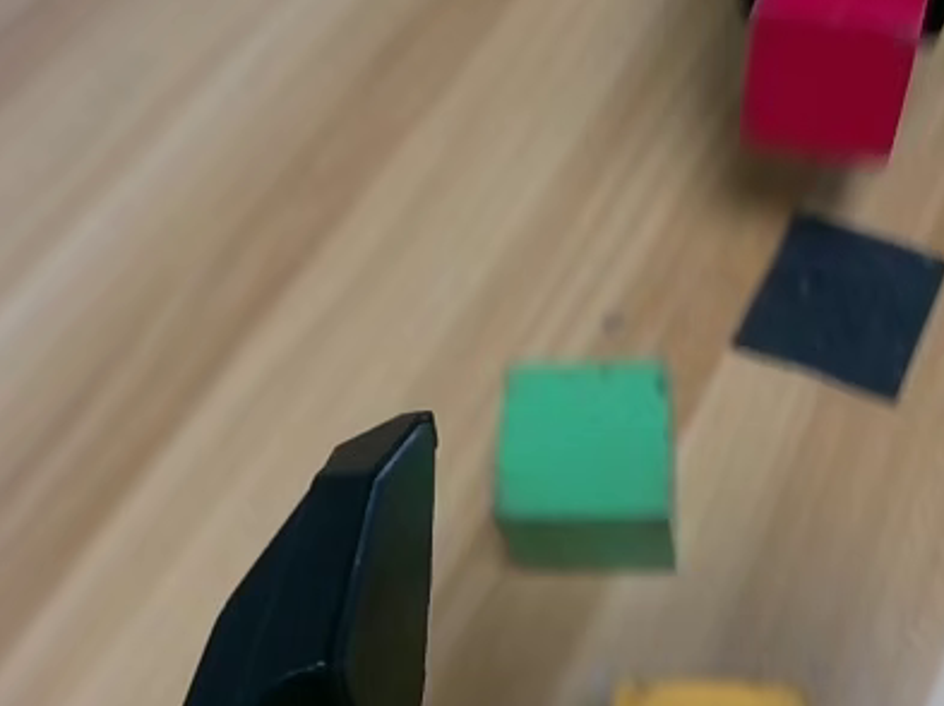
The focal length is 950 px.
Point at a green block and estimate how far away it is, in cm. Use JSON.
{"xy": [582, 469], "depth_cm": 21.8}
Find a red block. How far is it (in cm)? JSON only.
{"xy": [839, 10], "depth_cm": 22.6}
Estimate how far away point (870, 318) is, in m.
0.269
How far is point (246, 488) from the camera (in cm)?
26.5
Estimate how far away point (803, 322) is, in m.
0.271
